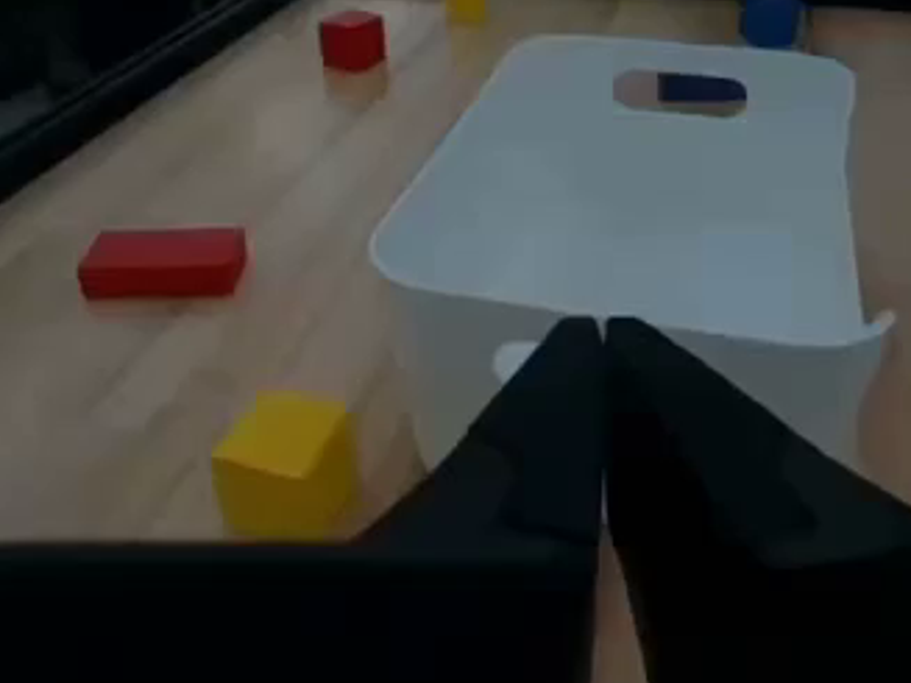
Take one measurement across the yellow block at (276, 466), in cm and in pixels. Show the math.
Physical size ≈ 4.0 cm
Endpoints: (213, 466), (355, 466)
Size in the image = 355 - 213 = 142 px
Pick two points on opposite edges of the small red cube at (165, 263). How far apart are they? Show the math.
Physical size ≈ 6.5 cm
Endpoints: (82, 263), (246, 263)
Size in the image = 246 - 82 = 164 px
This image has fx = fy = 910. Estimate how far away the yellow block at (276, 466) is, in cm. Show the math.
Distance = focal length × physical size / size in the image = 910 × 4.0 / 142 = 25.6 cm
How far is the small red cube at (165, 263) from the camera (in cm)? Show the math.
Distance = focal length × physical size / size in the image = 910 × 6.5 / 164 = 36.1 cm
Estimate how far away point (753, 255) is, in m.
0.39
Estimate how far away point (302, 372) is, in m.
0.33
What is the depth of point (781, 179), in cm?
39.1
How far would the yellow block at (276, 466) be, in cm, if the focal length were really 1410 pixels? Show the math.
Distance = focal length × physical size / size in the image = 1410 × 4.0 / 142 = 39.7 cm
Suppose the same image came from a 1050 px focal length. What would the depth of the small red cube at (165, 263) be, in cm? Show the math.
Distance = focal length × physical size / size in the image = 1050 × 6.5 / 164 = 41.6 cm
